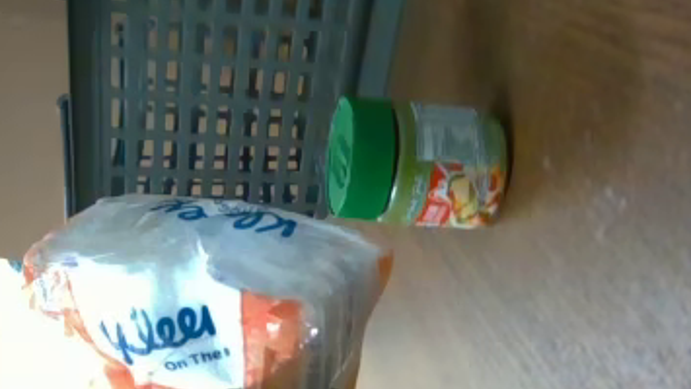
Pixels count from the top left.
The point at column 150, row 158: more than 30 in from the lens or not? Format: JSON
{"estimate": false}

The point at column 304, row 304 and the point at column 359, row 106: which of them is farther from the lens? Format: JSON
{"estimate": "point at column 359, row 106"}

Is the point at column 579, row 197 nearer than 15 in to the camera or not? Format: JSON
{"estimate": true}

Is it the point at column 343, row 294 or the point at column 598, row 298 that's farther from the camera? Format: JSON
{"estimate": "point at column 598, row 298"}

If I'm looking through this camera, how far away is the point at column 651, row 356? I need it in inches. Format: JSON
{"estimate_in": 9}

